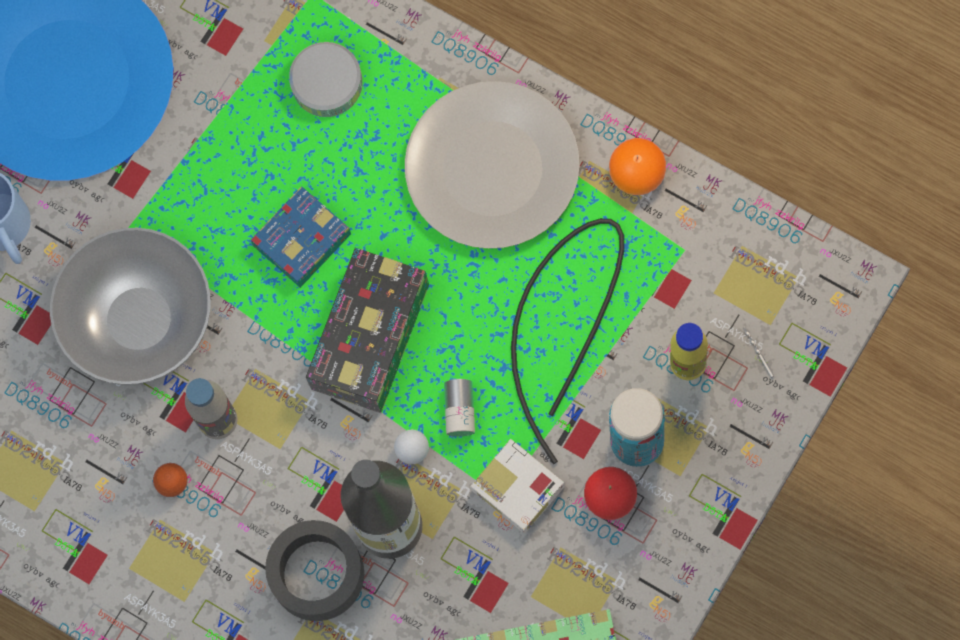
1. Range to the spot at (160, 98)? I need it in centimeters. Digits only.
355
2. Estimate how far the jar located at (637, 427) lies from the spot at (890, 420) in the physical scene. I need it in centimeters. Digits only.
97
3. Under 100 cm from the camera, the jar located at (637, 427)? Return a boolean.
False
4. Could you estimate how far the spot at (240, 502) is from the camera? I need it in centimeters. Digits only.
344
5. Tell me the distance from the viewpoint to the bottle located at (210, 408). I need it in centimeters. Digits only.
334
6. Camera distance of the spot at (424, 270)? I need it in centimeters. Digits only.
343
